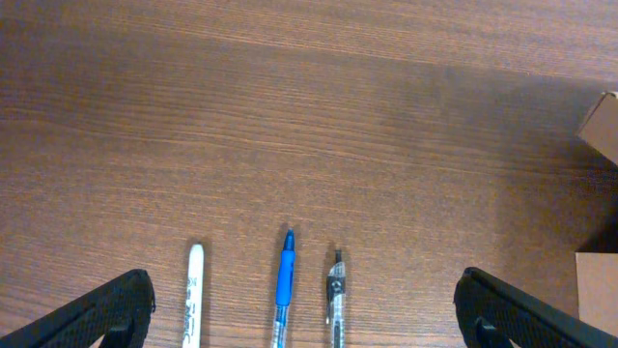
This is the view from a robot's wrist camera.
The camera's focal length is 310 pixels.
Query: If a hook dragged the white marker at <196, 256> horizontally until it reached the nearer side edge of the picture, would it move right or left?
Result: Left
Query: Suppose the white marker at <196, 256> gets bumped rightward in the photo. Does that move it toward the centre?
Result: Yes
